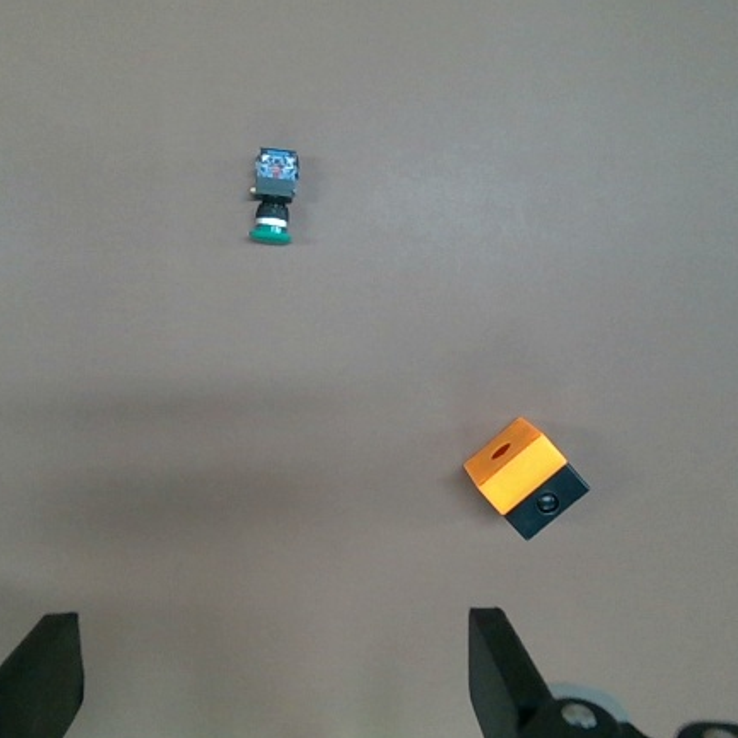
fingertips → the orange cube at [525, 479]:
0.44 metres
